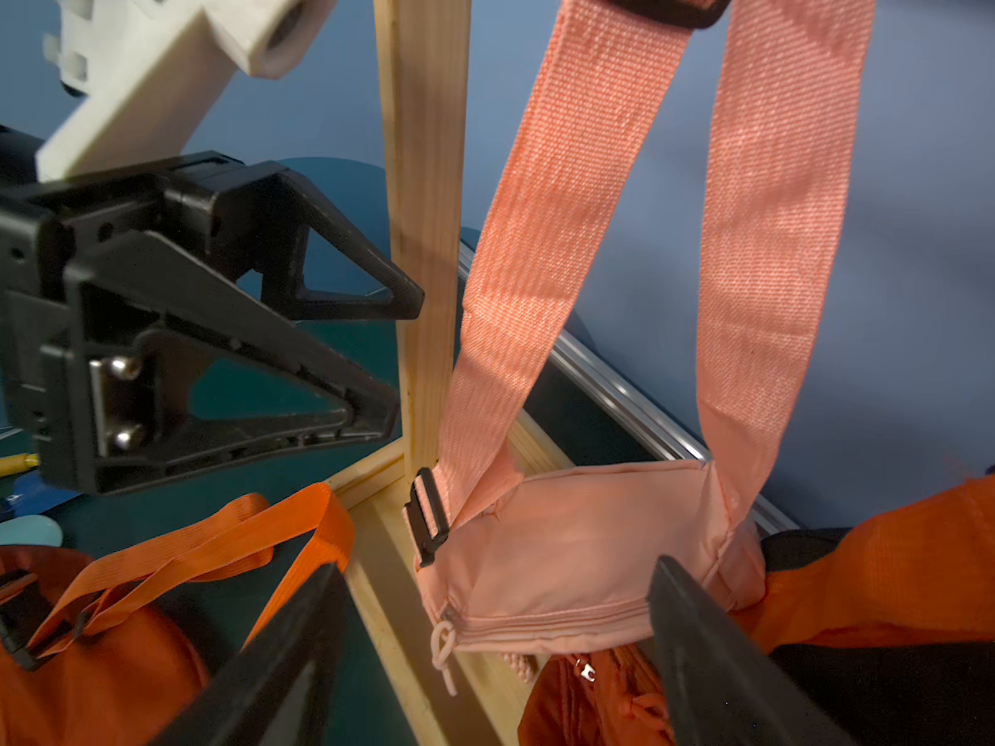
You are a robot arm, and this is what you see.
Prompt: In this image, how far are the gripper's fingertips from the orange bag at 121,672?
Response: roughly 383 mm

Prompt: Move the jaws to point at the pink strap at 785,117: how far each way?
Response: 82 mm right, then 91 mm up

Prompt: Tell me how far into the scene the pink strap at 785,117 sits, measured from the camera.
Response: roughly 121 mm

